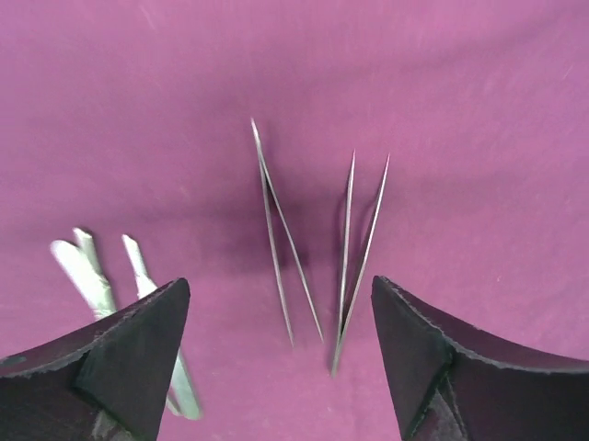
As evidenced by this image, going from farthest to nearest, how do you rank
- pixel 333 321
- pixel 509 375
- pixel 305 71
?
1. pixel 333 321
2. pixel 305 71
3. pixel 509 375

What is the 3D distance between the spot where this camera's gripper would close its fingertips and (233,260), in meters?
0.046

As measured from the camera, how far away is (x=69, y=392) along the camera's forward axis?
0.069 meters

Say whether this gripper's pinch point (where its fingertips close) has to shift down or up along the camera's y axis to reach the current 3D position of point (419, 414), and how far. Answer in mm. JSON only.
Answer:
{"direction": "down", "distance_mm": 27}

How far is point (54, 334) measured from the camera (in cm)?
19.5

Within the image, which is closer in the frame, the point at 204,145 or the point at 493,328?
the point at 204,145

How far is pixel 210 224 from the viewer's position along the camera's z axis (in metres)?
0.178

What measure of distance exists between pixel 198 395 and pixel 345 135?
0.575 feet

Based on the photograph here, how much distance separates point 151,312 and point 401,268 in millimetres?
132

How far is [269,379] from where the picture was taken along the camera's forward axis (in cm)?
21.6

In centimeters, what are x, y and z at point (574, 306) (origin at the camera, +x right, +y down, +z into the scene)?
(16.3, 4.9, 21.1)

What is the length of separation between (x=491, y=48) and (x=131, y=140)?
0.166 meters

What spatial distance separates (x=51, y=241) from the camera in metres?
0.175

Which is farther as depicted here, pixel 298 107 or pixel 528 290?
pixel 528 290

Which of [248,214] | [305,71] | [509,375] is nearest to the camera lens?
[509,375]

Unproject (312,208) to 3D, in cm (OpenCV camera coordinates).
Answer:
(0.6, -0.8, 17.8)

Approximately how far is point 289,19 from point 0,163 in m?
0.144

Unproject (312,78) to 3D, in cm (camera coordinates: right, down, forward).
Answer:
(0.5, -6.4, 15.7)

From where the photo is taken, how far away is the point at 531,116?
0.169m

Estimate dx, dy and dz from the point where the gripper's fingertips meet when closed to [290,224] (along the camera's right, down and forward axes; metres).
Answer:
(0.003, -0.024, 0.032)

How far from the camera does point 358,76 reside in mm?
158

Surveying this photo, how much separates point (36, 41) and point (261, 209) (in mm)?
116

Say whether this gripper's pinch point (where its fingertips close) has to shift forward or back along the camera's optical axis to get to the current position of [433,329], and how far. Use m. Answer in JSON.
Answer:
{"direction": "back", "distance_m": 0.059}

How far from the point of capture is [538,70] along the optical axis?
162mm

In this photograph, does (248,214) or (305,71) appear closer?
(305,71)

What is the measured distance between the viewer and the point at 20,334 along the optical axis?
0.635ft
